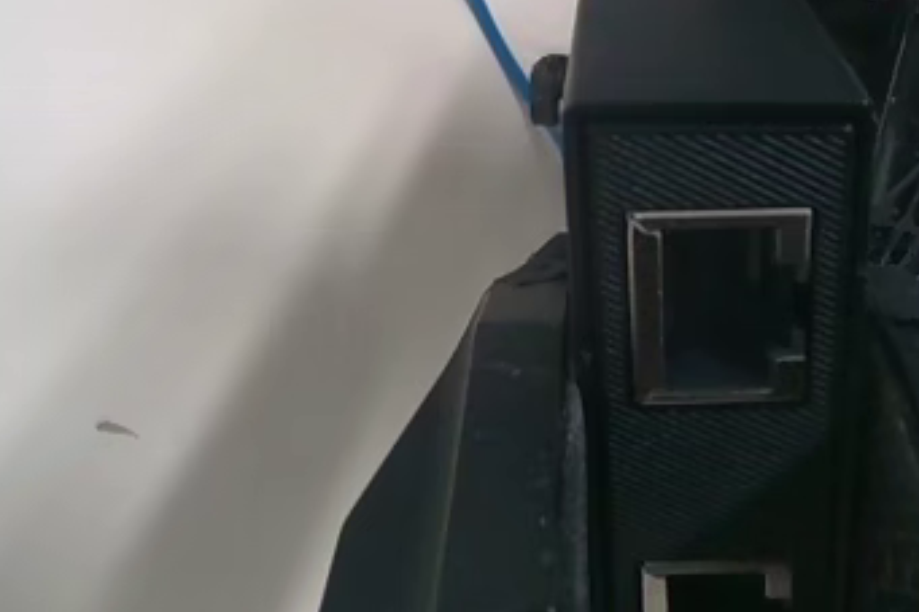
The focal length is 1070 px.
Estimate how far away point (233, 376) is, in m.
0.234
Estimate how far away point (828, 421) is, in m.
0.077
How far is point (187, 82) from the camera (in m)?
0.291
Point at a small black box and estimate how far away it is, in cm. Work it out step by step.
Location: (712, 111)
Endpoints: (576, 358), (853, 350)
Apparent size = sqrt((853 - 576)^2 + (358 - 350)^2) = 277 px
Actual size ≈ 2.0 cm
Distance from the camera = focal length * actual size / apparent size = 1070 * 2.0 / 277 = 7.7 cm
